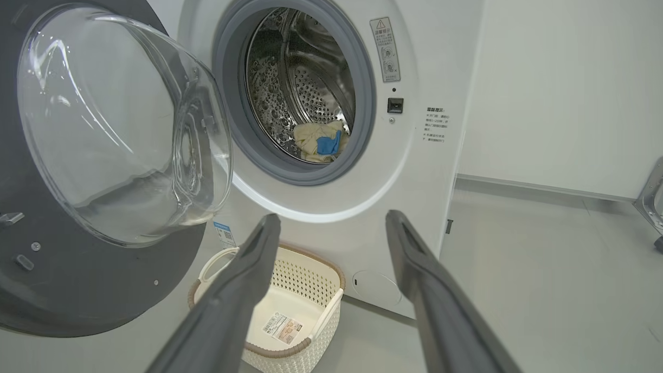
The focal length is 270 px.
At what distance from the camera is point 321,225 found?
54.3 cm

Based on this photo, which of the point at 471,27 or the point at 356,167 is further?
the point at 356,167

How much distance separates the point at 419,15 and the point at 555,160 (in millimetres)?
820

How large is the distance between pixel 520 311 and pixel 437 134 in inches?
20.00

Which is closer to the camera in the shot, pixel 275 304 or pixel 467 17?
pixel 467 17

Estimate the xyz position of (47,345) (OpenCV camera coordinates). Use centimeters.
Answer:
(-64.3, 36.1, 57.5)

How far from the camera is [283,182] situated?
564 mm

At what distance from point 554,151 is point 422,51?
0.778m

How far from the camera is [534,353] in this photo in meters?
0.507

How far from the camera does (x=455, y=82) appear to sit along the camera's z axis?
31.6 cm

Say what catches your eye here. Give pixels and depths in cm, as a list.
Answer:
- warning label [385, 50]: 35.0 cm
- clothes [319, 141]: 61.0 cm
- washing machine [422, 169]: 38.8 cm

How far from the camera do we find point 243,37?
47.7 cm

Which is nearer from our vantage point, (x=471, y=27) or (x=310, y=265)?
(x=471, y=27)

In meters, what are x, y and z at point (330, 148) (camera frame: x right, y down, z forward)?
(-0.001, -0.084, 0.599)

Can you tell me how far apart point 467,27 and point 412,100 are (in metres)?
0.101

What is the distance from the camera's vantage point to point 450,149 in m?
0.356

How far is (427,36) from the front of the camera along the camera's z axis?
1.007ft

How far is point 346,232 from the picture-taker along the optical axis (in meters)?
0.519
